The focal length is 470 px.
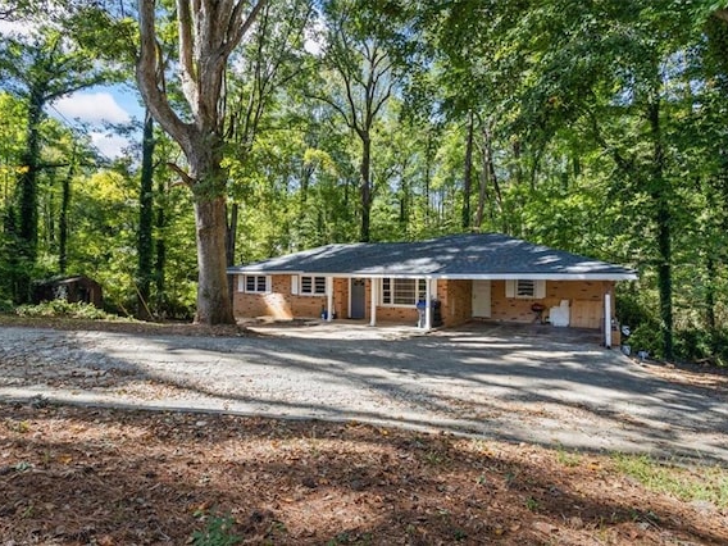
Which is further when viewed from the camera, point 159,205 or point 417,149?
point 417,149

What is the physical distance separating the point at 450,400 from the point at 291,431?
2.58 meters

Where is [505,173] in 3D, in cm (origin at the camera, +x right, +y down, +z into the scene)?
(886, -623, 2959)

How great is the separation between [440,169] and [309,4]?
13.9m

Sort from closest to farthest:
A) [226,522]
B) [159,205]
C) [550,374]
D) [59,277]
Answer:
1. [226,522]
2. [550,374]
3. [59,277]
4. [159,205]

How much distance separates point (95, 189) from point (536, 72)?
20419 millimetres

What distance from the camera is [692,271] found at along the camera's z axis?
1642 cm

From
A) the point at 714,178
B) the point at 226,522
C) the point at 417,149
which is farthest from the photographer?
the point at 417,149

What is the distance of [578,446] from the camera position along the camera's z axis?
14.8ft

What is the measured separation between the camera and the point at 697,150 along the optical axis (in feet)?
43.7

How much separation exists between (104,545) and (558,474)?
3.10m

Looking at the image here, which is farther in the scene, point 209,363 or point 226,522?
point 209,363

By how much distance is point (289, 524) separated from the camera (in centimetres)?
257

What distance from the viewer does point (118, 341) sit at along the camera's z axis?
7965 mm

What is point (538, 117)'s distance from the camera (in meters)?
8.06

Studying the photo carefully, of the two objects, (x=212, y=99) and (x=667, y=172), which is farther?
(x=667, y=172)

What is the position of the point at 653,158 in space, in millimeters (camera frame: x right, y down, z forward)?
(9274, -3688, 15280)

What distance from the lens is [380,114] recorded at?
29.2m

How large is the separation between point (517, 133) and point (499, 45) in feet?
8.86

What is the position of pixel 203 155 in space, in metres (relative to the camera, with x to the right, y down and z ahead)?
(-3.89, -2.83, 11.19)

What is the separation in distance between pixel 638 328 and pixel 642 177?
573 cm

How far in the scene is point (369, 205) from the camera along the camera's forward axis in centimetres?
2603

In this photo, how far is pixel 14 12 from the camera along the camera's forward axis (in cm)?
1269
